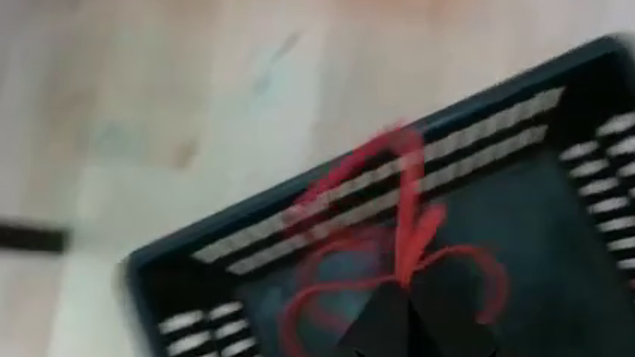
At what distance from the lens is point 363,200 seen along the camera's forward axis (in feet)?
0.54

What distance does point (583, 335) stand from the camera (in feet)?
0.53

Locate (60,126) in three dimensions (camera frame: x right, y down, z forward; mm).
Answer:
(-111, -22, 222)

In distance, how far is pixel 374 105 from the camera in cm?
19.8

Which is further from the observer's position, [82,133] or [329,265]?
[82,133]

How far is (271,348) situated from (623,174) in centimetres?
13.7

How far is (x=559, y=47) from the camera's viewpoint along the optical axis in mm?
191

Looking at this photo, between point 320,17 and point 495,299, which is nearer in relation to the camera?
point 495,299

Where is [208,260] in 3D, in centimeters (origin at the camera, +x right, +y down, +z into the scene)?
(-3.5, 2.7, 15.7)

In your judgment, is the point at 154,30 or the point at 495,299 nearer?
the point at 495,299

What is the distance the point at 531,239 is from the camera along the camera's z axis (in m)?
0.17

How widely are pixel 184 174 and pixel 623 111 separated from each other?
16.2 centimetres

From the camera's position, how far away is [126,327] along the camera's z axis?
0.20 m

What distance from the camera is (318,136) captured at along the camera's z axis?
0.657ft

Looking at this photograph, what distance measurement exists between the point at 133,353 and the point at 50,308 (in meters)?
0.04

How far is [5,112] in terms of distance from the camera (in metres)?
0.23

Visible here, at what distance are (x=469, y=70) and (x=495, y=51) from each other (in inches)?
0.51

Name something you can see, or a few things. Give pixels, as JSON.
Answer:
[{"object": "red rubber band", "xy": [407, 226]}]
